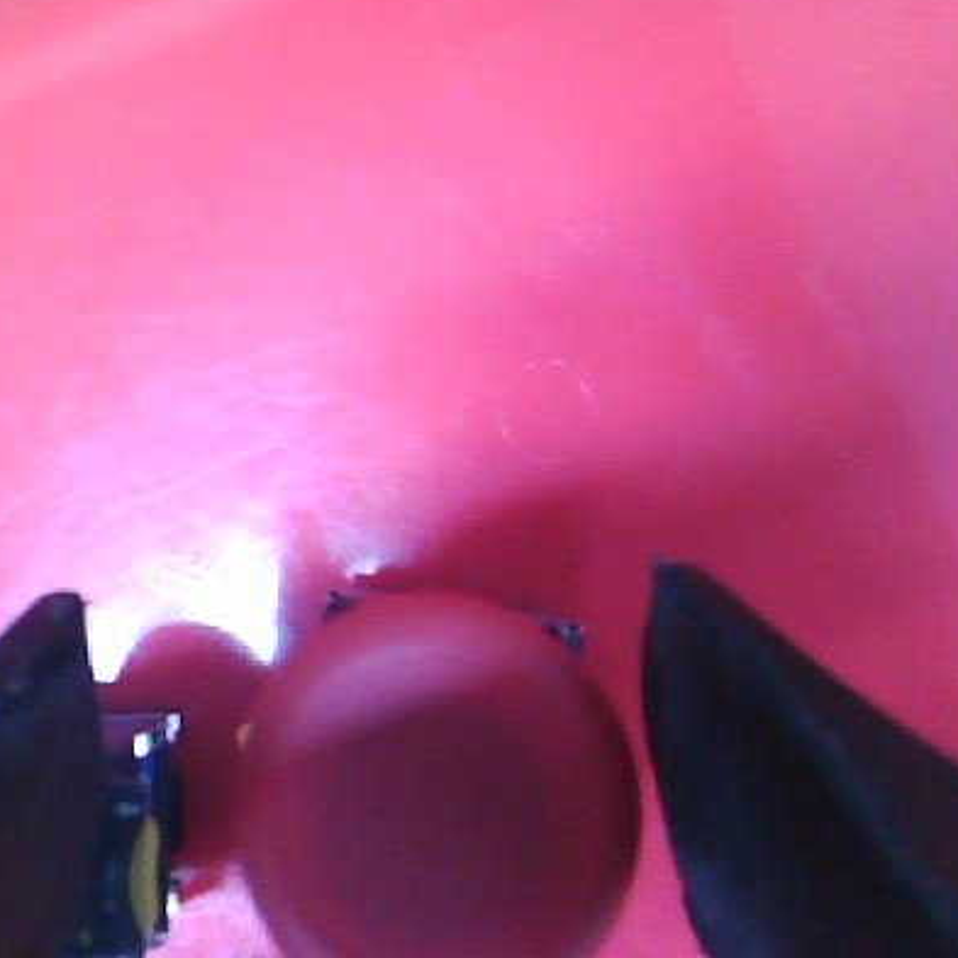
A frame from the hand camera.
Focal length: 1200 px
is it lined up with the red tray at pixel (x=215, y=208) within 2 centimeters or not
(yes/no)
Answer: No.
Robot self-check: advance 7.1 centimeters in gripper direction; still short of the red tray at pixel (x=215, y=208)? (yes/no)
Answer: Yes.
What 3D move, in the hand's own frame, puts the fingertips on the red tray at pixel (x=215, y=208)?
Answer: 2.7 centimeters to the left, 2.2 centimeters up and 9.7 centimeters forward.
